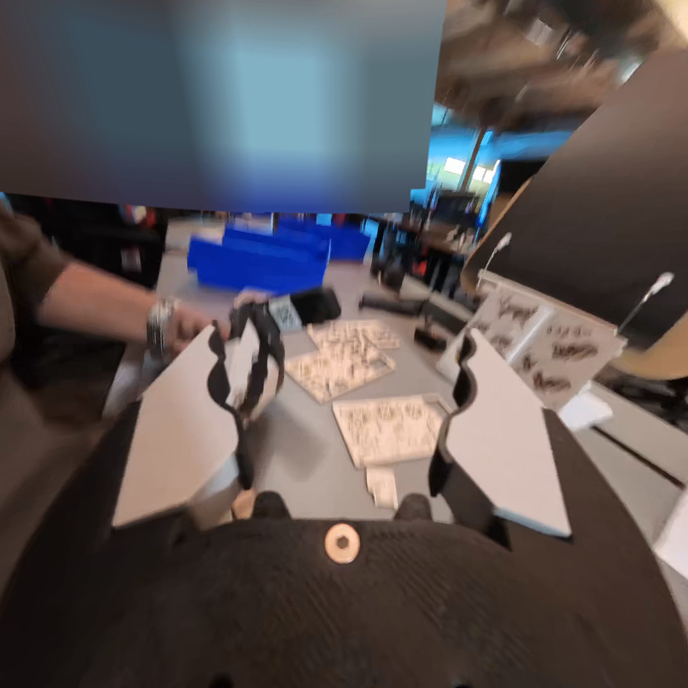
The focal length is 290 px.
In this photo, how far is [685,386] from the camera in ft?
5.51

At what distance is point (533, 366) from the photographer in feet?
1.28

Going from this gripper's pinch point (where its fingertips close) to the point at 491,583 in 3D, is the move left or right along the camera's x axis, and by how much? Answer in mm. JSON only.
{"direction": "right", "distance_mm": 23}

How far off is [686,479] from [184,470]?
0.58 metres

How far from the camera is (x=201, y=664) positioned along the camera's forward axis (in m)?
0.04

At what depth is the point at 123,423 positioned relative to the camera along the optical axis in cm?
7.7

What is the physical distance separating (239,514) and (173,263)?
688mm

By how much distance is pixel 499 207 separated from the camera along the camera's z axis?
1855 millimetres

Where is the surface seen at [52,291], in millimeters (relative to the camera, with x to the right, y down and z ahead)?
(-330, -60, 327)

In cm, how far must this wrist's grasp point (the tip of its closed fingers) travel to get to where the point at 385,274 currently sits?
79.8

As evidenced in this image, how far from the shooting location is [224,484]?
0.07 m

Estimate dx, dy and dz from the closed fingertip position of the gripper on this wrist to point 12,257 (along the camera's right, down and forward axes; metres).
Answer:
(-0.341, -0.074, 0.144)

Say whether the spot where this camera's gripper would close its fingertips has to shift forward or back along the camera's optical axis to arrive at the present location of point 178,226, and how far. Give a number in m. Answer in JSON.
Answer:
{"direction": "forward", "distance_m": 0.884}

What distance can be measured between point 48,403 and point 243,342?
143.2cm

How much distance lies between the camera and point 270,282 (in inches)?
24.90

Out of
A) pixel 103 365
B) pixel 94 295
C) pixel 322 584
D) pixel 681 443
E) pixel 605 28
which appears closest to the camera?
pixel 322 584

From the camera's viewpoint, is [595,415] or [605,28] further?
[605,28]

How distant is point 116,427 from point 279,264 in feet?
1.87

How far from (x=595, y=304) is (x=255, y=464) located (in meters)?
0.45

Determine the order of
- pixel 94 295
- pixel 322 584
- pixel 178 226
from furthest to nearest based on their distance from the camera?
pixel 178 226 > pixel 94 295 > pixel 322 584

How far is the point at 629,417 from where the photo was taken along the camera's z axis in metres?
0.48

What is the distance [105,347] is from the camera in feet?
4.78

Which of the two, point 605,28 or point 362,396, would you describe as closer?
point 362,396

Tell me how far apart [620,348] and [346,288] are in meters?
0.59

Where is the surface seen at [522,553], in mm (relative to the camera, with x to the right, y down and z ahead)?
(32, 38, 52)

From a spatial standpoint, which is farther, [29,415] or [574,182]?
[574,182]

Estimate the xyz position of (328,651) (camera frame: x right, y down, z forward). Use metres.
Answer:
(-0.002, 0.042, 0.039)
